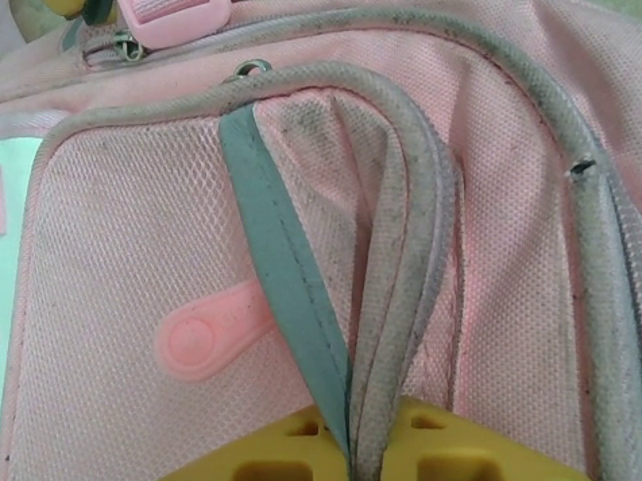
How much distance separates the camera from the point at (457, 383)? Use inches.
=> about 3.6 in
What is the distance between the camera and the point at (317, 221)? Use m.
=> about 0.101 m
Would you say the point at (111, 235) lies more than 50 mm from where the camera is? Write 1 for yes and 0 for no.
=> 1
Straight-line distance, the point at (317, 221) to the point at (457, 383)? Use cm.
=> about 3.9 cm
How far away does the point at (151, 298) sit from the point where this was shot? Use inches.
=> about 4.6 in
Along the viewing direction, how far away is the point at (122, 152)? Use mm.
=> about 122 mm
